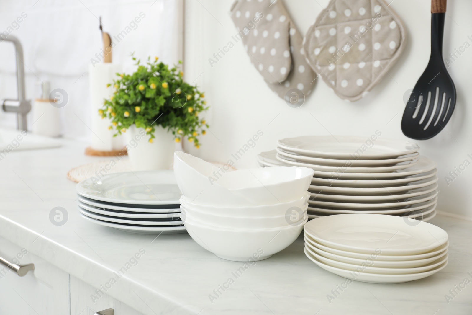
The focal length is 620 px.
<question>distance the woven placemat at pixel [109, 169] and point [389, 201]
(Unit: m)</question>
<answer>0.66</answer>
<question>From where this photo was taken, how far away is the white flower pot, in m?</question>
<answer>1.29</answer>
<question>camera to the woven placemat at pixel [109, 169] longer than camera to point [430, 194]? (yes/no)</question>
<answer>yes</answer>
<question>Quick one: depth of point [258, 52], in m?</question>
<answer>1.24</answer>
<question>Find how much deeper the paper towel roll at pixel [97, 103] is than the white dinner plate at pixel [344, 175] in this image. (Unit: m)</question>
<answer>0.58</answer>
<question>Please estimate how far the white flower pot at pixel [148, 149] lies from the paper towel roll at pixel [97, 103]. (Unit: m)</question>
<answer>0.28</answer>
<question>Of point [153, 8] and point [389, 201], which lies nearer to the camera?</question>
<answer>point [389, 201]</answer>
